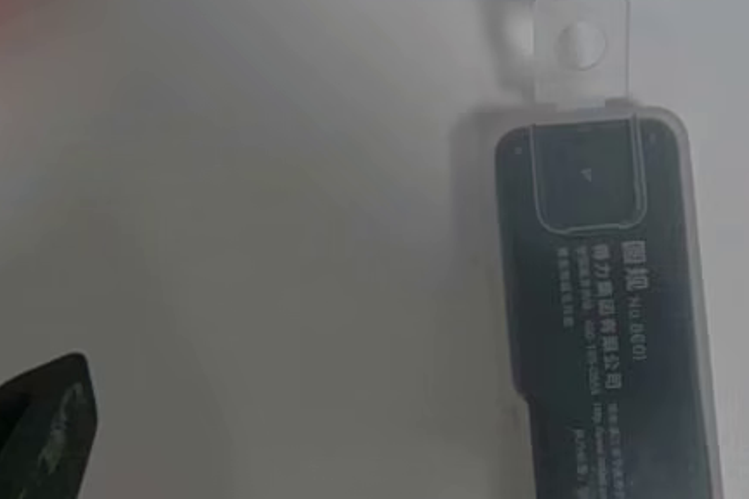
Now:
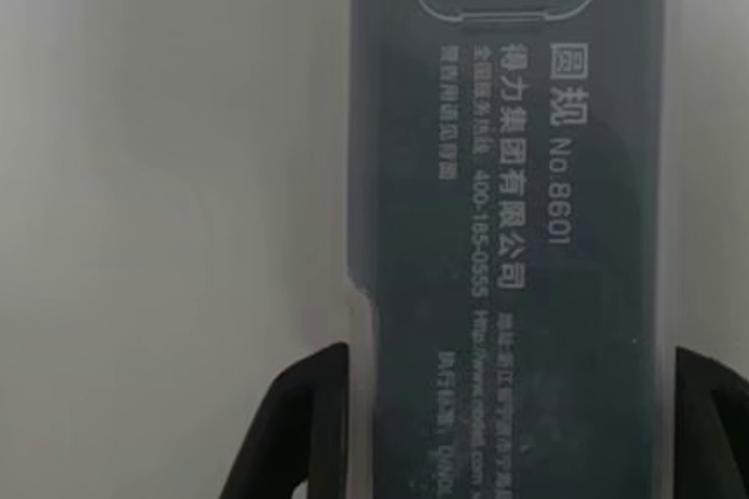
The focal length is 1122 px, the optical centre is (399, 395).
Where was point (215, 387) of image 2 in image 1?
[412, 467]
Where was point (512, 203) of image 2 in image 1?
[609, 337]
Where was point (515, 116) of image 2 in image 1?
[605, 287]
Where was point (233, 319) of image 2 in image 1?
[421, 422]
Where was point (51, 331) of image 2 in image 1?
[301, 436]
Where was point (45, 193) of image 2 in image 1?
[295, 347]
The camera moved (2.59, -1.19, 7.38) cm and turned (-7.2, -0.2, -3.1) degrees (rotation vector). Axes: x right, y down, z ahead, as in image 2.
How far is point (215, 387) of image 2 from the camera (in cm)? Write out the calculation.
Same point in image 1: (412, 467)
Lens distortion: small
With the camera's turn undone = (412, 467) rotated by (7.2, 0.2, 3.1) degrees = (416, 327)
Shift in x = 416 − 215 = 201 px
Pixels from centre = 416 − 399 = 17 px
Depth = (focal length × move right − pixels from centre × move ahead) ÷ shift = (1122 × 2.59 − 17 × 7.38) ÷ 201 = (2905.98 − 125.46) ÷ 201 = 2780.52 ÷ 201 = 13.8 cm
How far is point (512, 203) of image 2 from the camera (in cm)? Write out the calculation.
Same point in image 1: (609, 337)
Lens distortion: small
With the camera's turn undone = (609, 337) rotated by (7.2, 0.2, 3.1) degrees = (623, 206)
Shift in x = 623 − 512 = 111 px
Pixels from centre = 623 − 399 = 224 px
Depth = (focal length × move right − pixels from centre × move ahead) ÷ shift = (1122 × 2.59 − 224 × 7.38) ÷ 111 = (2905.98 − 1653.12) ÷ 111 = 1252.86 ÷ 111 = 11.3 cm
